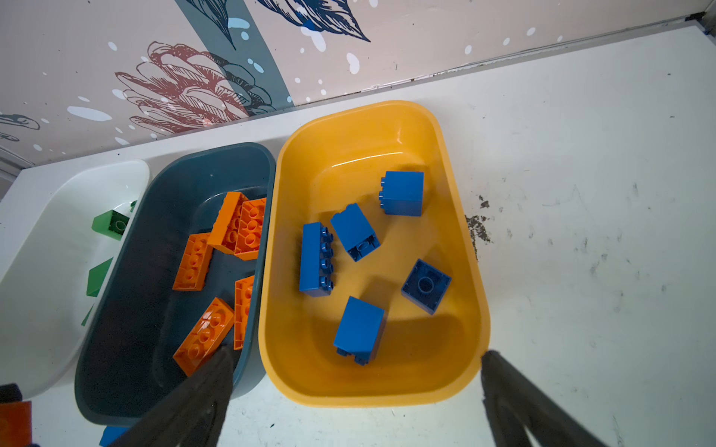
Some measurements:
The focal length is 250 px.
Q1. With the camera looking straight north, which compass direction, east or west, leads from the blue brick @ x=317, y=253 toward the orange brick @ x=202, y=342?
A1. West.

Q2. If a perception system reported the orange brick @ x=202, y=342's side relative to the gripper in the camera view without error, which side would it report, right or left?
A2. Left.

